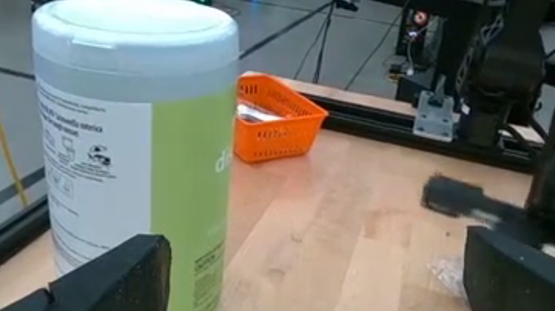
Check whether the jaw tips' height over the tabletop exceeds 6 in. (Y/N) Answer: Y
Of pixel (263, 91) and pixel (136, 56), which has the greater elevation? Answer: pixel (136, 56)
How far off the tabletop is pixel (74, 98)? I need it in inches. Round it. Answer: approx. 7 in
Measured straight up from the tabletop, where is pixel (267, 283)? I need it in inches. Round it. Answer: approx. 0 in
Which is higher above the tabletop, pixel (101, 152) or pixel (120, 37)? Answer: pixel (120, 37)
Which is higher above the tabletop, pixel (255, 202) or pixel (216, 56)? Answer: pixel (216, 56)
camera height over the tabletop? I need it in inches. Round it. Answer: approx. 11 in
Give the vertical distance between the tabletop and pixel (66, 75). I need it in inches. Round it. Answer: approx. 8 in
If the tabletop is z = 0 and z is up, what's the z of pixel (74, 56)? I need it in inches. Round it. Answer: approx. 8 in
